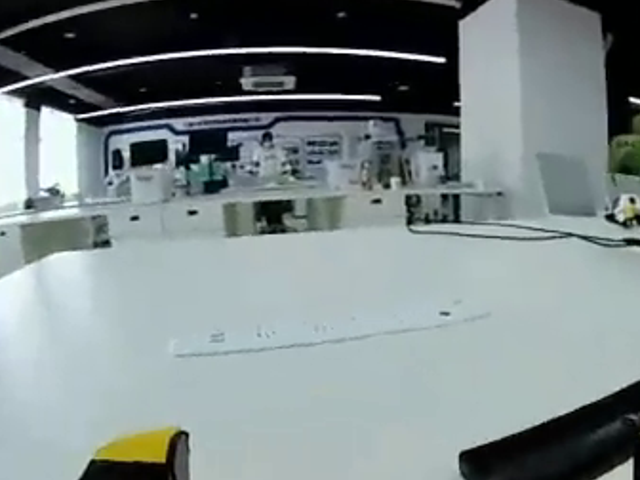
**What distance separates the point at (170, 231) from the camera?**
2426 millimeters

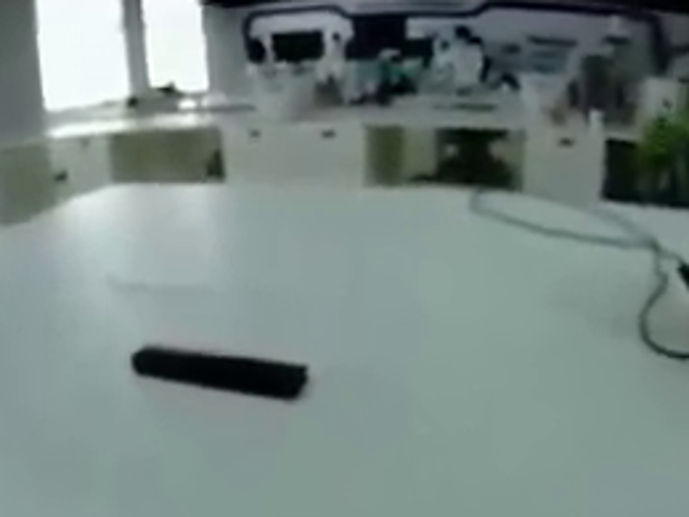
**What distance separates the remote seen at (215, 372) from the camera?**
441 millimeters

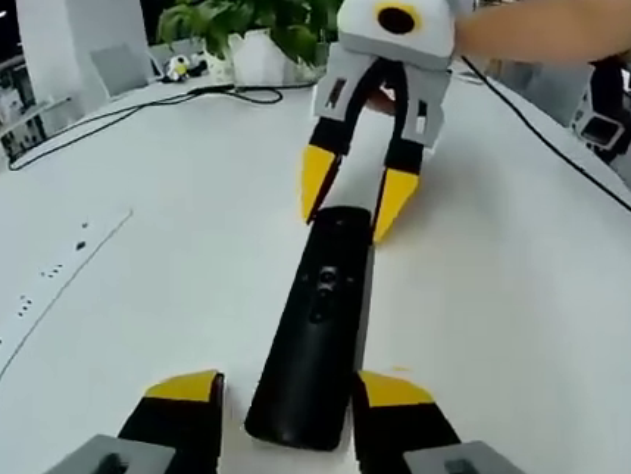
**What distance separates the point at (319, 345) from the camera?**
136 millimeters

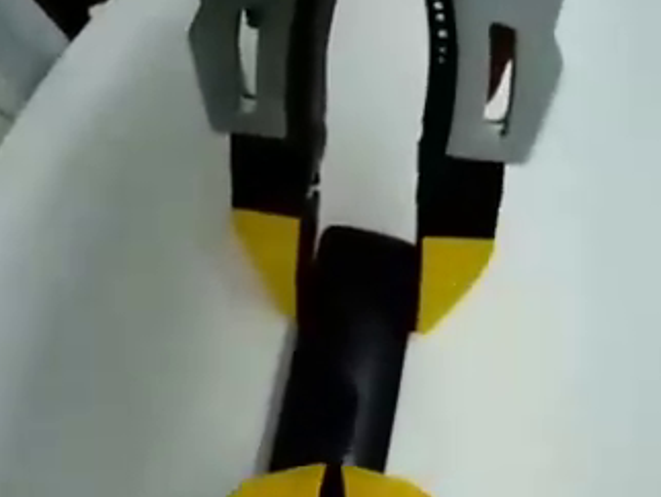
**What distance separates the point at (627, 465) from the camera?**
139 millimeters

